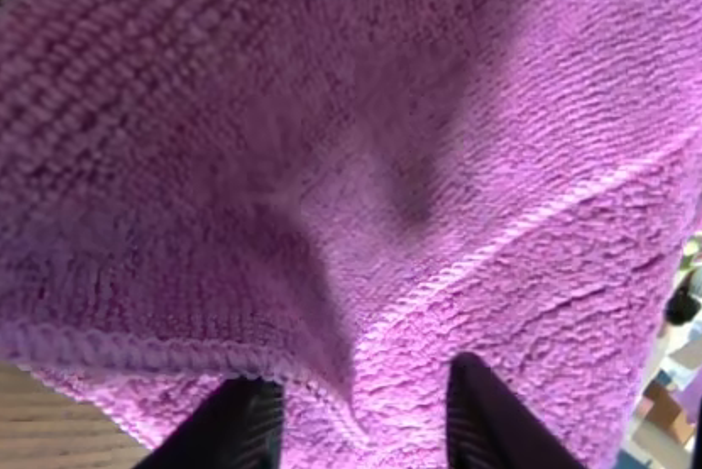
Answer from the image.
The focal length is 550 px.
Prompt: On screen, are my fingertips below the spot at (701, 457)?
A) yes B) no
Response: B

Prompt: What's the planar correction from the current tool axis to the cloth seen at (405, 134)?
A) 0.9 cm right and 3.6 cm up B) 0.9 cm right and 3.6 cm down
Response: A

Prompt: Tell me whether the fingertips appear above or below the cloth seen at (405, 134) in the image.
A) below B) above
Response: A

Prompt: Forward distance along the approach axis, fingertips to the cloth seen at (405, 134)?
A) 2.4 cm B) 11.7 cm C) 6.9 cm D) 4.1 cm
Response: A

